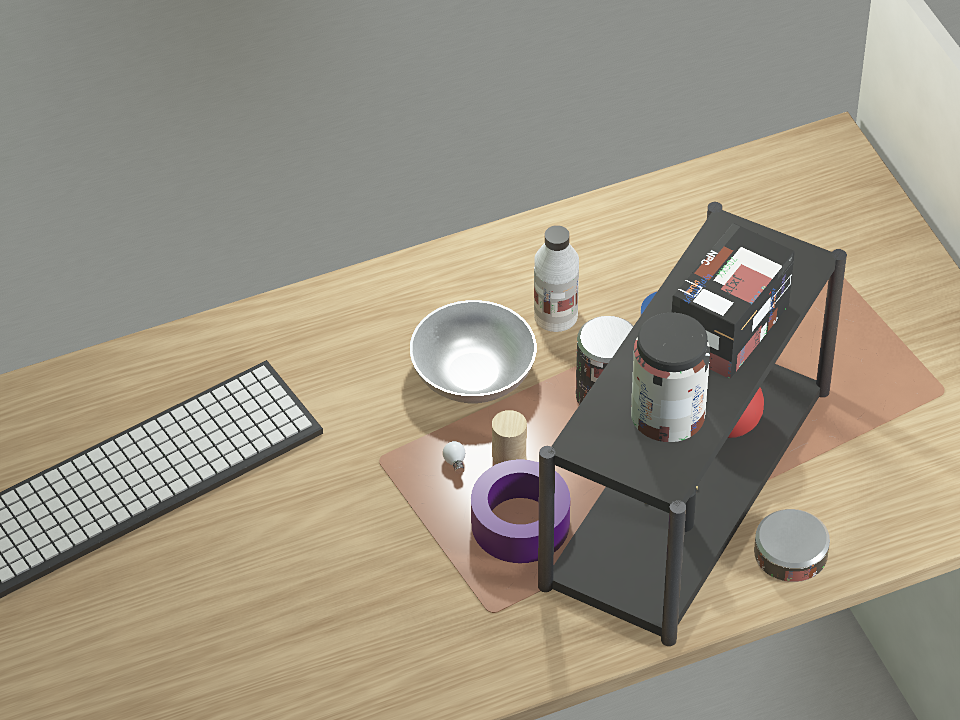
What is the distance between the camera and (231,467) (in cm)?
347.2

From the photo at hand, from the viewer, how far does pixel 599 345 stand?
136.26 inches

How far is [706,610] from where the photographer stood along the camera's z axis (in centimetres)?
334.8

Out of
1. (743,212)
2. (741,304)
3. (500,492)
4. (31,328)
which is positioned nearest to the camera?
(741,304)

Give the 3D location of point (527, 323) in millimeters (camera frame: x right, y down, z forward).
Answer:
(58, -44, 3566)

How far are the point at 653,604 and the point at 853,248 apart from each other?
62.7 centimetres

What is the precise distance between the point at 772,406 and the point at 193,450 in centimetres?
69.1

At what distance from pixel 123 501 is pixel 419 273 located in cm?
50.4

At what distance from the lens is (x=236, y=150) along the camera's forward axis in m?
5.164

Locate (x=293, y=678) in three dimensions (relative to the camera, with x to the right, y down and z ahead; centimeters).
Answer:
(-20.9, 35.6, 329.2)

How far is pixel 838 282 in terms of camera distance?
11.130ft

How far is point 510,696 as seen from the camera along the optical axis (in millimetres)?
3274

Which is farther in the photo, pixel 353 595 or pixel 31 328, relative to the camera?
pixel 31 328

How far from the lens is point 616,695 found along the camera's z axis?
14.468 feet

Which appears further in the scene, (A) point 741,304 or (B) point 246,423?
(B) point 246,423

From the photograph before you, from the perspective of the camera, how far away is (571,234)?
3730mm

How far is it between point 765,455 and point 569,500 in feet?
0.825
